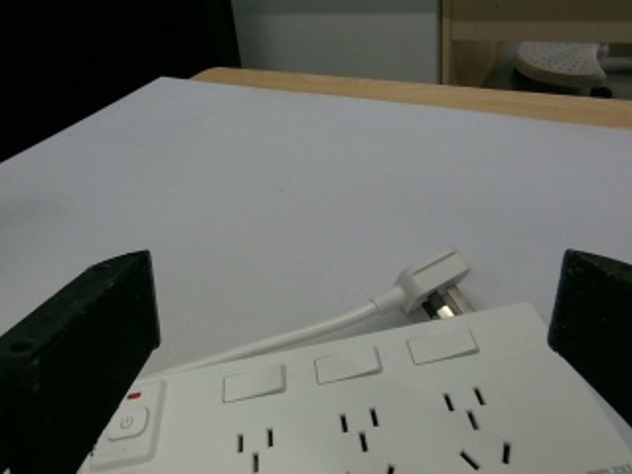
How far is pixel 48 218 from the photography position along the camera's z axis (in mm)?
394

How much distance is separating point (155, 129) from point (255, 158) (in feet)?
0.57

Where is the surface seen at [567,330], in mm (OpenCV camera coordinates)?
(51, 19, 87)

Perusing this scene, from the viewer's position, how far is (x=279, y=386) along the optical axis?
0.19 metres

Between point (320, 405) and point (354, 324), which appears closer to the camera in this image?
point (320, 405)

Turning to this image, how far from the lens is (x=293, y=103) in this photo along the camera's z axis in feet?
1.62

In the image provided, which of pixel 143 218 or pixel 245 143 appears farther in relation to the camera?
pixel 245 143

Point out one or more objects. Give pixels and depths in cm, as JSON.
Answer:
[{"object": "strip", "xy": [372, 411], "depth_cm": 18.0}, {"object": "plug", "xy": [429, 277], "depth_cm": 21.8}]

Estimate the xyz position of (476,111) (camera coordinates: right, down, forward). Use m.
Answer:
(0.153, -0.119, 0.407)

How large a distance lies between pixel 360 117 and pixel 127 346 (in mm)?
395

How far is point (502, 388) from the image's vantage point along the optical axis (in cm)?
17.7

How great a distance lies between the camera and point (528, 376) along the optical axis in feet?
0.59

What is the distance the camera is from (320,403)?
0.18 metres

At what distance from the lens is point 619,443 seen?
0.15m

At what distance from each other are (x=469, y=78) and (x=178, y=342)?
1610 mm

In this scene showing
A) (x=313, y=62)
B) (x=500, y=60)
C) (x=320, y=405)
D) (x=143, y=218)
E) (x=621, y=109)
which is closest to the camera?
(x=320, y=405)

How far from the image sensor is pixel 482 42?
5.264ft

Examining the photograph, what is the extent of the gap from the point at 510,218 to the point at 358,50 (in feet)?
4.39
